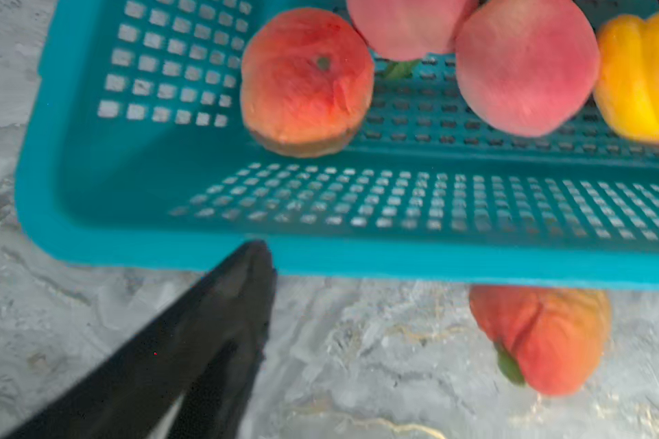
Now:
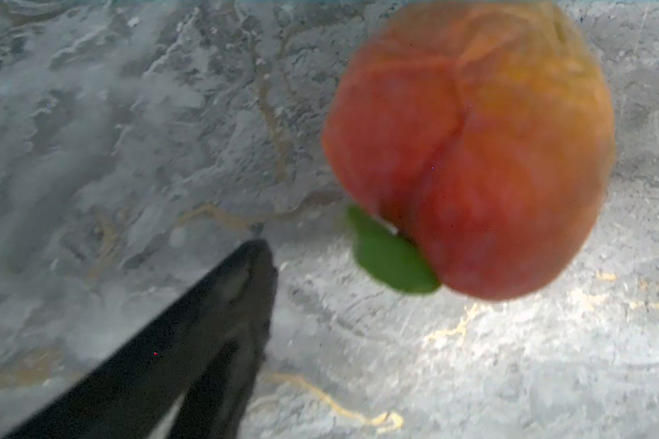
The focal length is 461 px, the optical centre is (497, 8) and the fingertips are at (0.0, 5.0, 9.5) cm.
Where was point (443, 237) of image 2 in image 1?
[528, 359]
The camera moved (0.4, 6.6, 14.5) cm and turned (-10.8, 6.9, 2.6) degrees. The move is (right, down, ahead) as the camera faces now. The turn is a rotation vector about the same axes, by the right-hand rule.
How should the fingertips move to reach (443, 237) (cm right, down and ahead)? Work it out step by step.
Match in image 1: (528, 359)
Lens distortion: small
Without the rotation = (528, 359) rotated by (10.8, -6.9, -2.6) degrees = (484, 237)
Shift in x = 484 - 443 = 41 px
Pixels from centre = 484 - 497 = -13 px
Depth = (focal length × move right - pixels from centre × move ahead) / shift = (461 × 0.4 - (-13) × 14.5) / 41 = (184.4 - (-188.5)) / 41 = 372.9 / 41 = 9.1 cm
Right of the camera ≈ -1.1 cm
Down from the camera ≈ 4.2 cm
Offset = (right, down, depth) - fingertips = (-1.1, 4.2, 9.1) - (0.0, 5.0, 9.5) = (-1.1, -0.8, -0.4) cm
Would closing now pinch that exact spot? yes
